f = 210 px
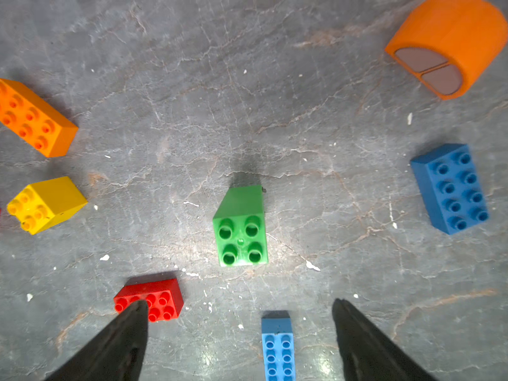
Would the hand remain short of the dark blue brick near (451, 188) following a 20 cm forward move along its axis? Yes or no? No
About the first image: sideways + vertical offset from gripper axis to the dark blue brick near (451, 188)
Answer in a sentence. Translate 16.7 cm to the right and 1.3 cm up.
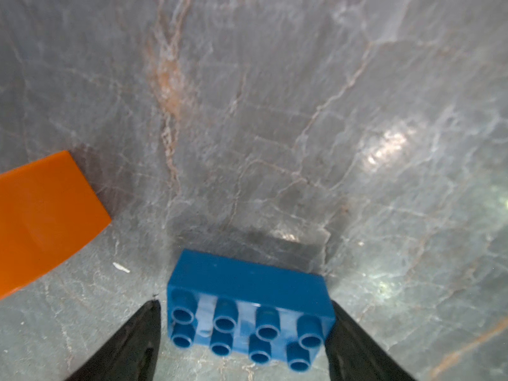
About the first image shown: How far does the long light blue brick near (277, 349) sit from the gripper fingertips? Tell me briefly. 16.4 cm.
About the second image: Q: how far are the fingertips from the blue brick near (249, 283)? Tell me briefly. 2.0 cm away.
